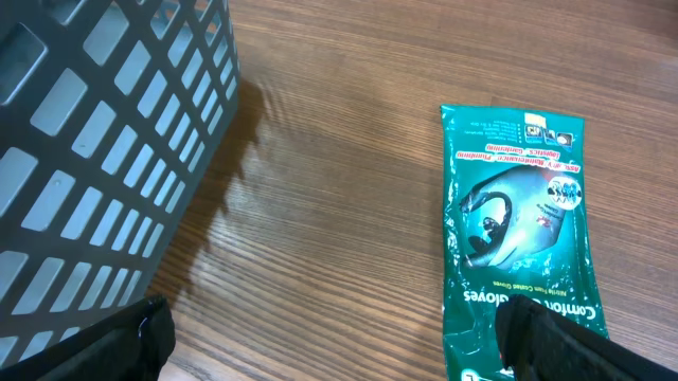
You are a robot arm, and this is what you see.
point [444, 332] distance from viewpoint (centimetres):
28
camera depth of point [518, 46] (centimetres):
39
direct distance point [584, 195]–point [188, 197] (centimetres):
36
